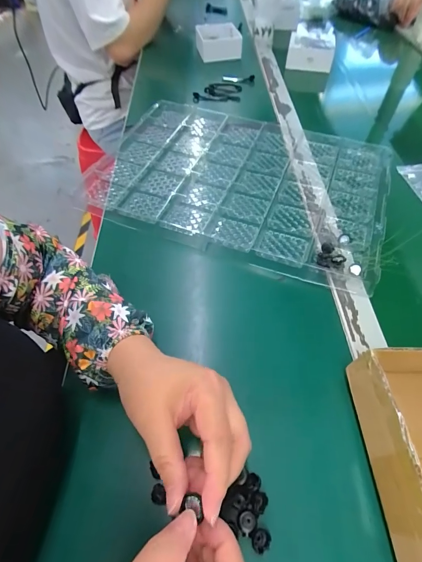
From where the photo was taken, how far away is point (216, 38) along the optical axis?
0.81m

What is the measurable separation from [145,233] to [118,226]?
0.04m

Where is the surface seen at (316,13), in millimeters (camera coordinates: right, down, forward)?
(378, -962, 1116)

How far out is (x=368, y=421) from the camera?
0.27 meters

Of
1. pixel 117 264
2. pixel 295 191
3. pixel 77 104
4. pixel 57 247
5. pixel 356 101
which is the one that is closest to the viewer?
pixel 57 247

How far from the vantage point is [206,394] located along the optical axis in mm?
207

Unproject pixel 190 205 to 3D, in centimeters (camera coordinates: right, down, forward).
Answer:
(-3.0, -11.4, 46.6)

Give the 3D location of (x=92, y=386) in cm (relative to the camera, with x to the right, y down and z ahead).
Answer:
(-10.7, 9.5, 28.1)

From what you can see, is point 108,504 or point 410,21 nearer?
point 108,504

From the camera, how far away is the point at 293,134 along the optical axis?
58.4cm

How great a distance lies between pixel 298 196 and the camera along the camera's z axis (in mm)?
489

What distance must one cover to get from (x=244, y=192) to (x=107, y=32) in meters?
0.69

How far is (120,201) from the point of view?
1.570 feet

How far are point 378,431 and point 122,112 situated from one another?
1091mm

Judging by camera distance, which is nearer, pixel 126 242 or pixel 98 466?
pixel 98 466

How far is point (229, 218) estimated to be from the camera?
1.485 feet

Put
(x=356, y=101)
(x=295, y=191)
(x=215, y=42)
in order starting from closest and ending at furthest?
1. (x=295, y=191)
2. (x=215, y=42)
3. (x=356, y=101)

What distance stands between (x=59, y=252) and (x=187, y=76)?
2.352 ft

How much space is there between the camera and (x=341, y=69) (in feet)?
4.28

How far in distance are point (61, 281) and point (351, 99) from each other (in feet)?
5.62

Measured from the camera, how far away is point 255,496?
252 mm

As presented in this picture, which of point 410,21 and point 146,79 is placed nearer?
point 146,79

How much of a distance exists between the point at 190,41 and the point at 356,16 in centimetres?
70.7
